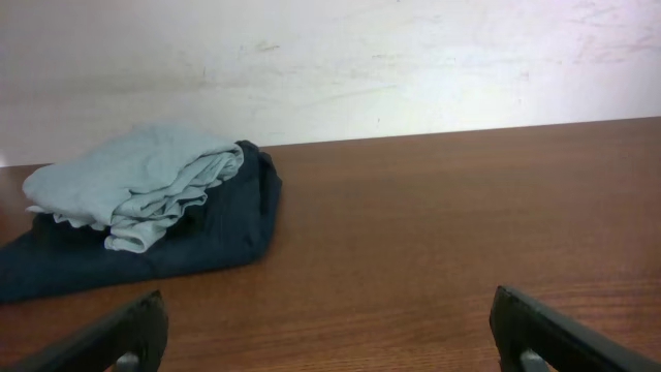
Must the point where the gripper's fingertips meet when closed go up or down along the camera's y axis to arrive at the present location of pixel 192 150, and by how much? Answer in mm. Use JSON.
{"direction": "up", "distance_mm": 77}

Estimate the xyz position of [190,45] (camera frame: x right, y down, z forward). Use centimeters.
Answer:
(-22.6, -22.4, 53.1)

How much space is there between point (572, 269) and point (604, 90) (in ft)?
1.553

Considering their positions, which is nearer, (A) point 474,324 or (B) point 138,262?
(A) point 474,324

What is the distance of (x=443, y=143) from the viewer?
0.593 metres

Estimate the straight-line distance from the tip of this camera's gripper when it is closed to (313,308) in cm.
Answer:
21.9

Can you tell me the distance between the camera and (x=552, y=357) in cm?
7.0

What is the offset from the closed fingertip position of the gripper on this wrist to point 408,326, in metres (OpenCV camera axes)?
(0.065, 0.083, 0.185)

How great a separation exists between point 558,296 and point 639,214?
7.80 inches

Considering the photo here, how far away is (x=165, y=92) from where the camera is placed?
56.3 centimetres

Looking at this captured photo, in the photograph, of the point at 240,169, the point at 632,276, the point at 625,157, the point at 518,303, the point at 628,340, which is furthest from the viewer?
the point at 625,157

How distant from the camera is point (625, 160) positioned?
50.7 cm

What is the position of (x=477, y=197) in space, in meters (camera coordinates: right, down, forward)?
(0.191, 0.015, 0.440)

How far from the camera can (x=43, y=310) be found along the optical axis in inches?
12.26

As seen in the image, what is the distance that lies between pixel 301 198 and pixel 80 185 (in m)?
0.245

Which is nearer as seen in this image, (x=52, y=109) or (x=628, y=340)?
(x=628, y=340)

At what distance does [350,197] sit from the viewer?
455mm

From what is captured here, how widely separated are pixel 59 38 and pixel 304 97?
386 mm

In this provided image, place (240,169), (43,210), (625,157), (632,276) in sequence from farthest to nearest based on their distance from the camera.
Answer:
(625,157), (240,169), (43,210), (632,276)

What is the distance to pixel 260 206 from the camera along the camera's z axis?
15.86 inches

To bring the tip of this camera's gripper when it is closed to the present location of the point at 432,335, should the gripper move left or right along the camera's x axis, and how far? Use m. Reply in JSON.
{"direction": "right", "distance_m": 0.082}

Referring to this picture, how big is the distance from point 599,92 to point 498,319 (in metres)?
0.723

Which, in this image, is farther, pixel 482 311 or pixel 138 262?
pixel 138 262

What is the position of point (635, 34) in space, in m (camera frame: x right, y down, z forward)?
(0.518, -0.260, 0.568)

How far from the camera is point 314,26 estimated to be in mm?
529

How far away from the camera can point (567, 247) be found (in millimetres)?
351

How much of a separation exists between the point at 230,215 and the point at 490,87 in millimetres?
504
